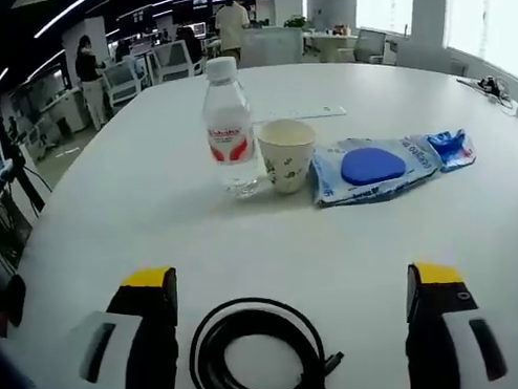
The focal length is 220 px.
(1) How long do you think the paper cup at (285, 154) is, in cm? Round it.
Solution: about 9 cm
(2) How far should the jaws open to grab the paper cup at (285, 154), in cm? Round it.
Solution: about 6 cm
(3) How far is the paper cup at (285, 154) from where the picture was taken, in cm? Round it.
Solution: about 25 cm
